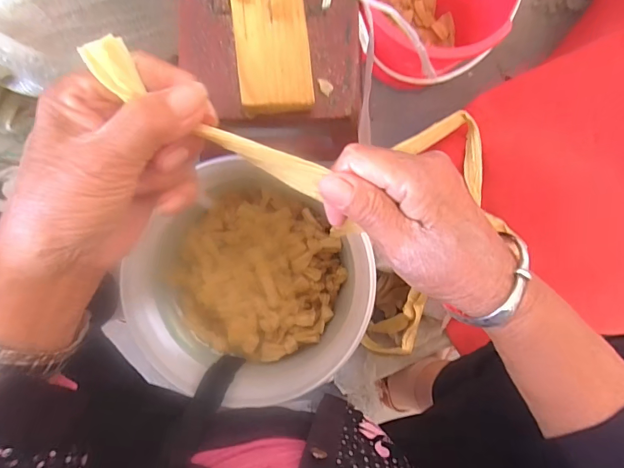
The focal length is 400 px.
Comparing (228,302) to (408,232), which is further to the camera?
(228,302)

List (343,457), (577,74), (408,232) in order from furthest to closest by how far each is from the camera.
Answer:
(577,74), (343,457), (408,232)

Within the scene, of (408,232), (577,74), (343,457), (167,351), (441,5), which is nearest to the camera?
(408,232)

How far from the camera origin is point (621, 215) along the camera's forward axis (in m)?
0.465

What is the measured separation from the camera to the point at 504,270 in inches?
8.12

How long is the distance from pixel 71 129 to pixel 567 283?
537 mm

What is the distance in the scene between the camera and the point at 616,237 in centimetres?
46.8

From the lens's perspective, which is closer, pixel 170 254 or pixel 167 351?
pixel 167 351

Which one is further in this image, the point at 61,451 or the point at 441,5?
the point at 441,5

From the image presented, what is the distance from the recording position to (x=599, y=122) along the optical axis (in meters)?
0.491

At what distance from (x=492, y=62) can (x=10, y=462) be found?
820 mm

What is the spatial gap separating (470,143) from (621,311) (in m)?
0.273

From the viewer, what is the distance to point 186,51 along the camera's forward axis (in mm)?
260

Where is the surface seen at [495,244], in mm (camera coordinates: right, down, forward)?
(93, 6, 205)

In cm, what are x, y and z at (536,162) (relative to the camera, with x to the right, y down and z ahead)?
(28.4, -9.1, 50.9)

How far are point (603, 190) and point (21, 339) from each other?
56.9 cm

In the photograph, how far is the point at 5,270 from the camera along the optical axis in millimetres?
181

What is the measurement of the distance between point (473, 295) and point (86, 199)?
7.47 inches

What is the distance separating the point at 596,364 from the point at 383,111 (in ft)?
1.878

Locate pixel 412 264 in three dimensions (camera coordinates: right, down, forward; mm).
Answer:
(50, 15, 201)

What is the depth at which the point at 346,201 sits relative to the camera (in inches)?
8.27

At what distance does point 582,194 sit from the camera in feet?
1.581

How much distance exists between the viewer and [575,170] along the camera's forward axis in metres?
0.490
